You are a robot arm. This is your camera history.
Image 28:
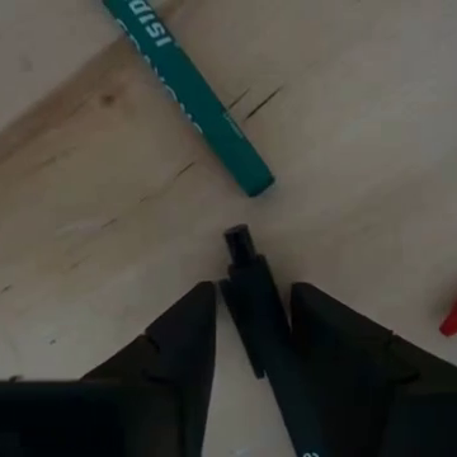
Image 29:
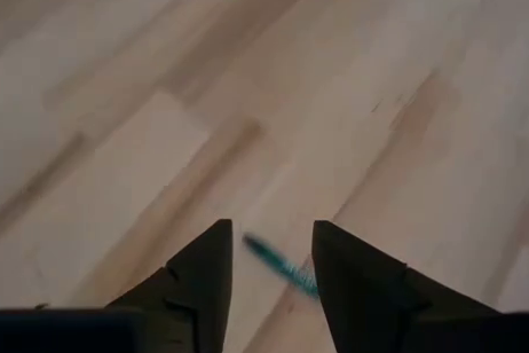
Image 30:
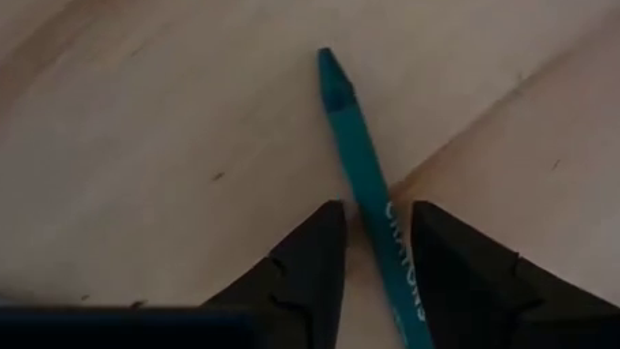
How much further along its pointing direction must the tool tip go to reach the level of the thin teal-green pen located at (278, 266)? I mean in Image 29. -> Close to 9.4cm.
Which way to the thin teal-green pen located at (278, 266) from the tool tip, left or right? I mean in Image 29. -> That's right.
